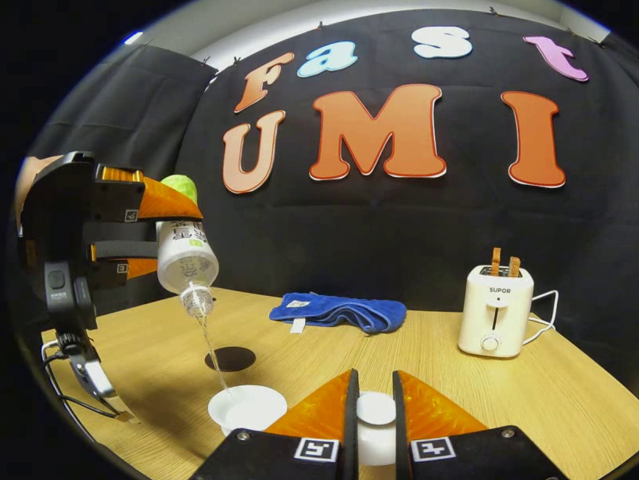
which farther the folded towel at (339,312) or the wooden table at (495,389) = folded towel
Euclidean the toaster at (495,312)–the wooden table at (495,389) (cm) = 13.5
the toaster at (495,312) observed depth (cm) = 29.0
